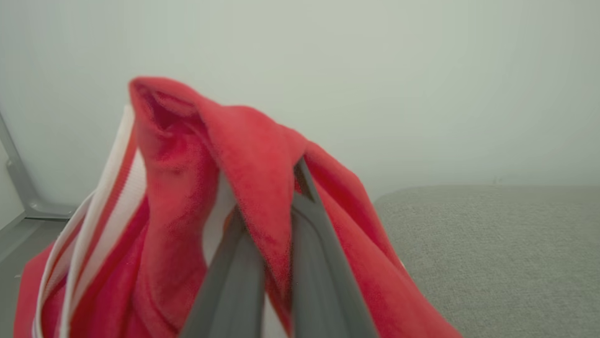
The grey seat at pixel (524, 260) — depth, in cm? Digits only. 32.8
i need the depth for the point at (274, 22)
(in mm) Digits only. 629
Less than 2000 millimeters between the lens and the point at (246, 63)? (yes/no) yes
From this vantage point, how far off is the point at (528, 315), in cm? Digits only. 27.5
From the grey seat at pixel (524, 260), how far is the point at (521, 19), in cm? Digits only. 47.7
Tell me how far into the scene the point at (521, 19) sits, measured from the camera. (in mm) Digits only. 587
